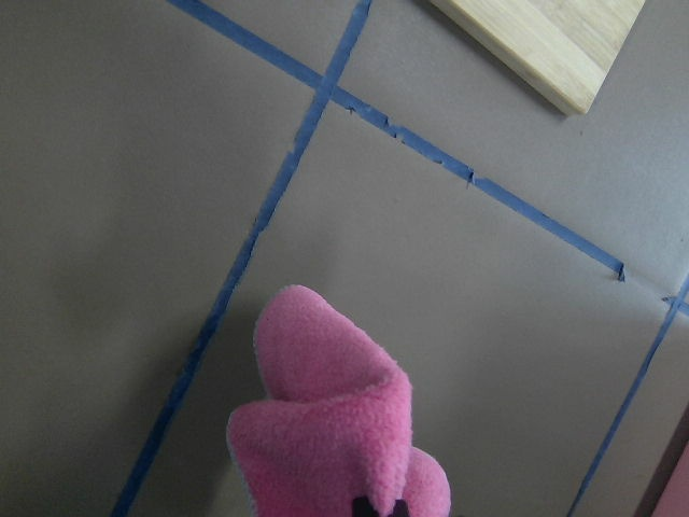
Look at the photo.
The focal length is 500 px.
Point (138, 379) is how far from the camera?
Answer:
0.316 m.
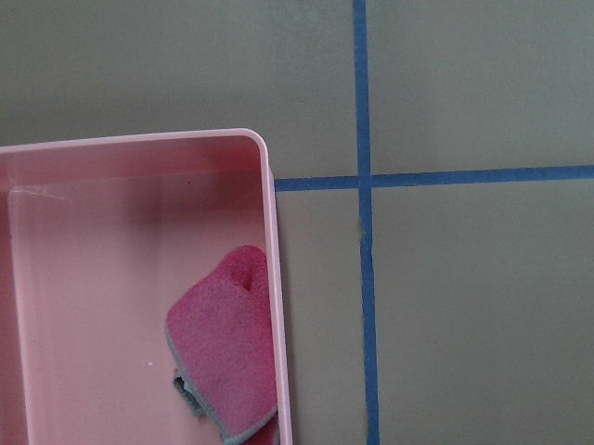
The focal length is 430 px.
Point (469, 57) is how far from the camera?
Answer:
0.338 m.
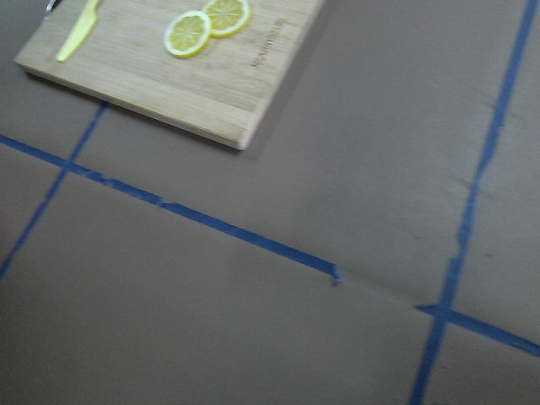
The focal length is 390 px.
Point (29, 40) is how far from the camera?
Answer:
0.494 m.
